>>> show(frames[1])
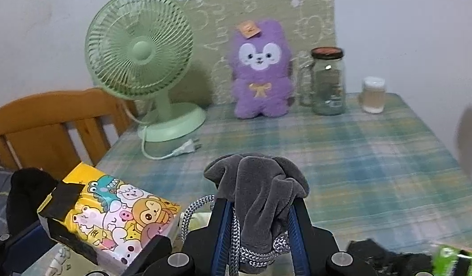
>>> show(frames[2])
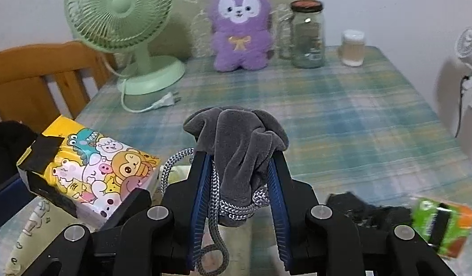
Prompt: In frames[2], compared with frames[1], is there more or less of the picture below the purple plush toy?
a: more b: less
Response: a: more

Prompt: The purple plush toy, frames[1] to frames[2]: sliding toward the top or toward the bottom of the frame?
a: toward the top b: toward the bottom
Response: a: toward the top

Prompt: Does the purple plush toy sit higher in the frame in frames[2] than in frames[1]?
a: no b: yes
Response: b: yes

